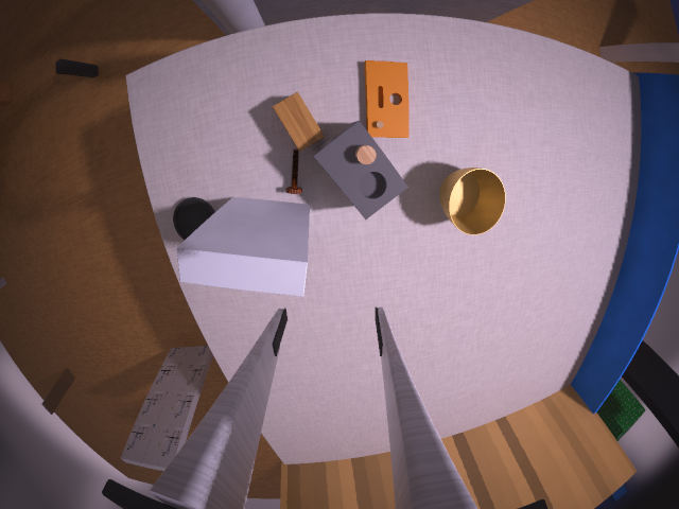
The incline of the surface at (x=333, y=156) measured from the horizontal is 0 deg.
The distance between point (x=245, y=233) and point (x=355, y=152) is 6.4 inches.
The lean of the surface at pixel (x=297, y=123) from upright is 90 deg.
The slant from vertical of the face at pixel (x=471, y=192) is 90 deg.
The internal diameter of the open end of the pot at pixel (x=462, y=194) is 4.0 inches.
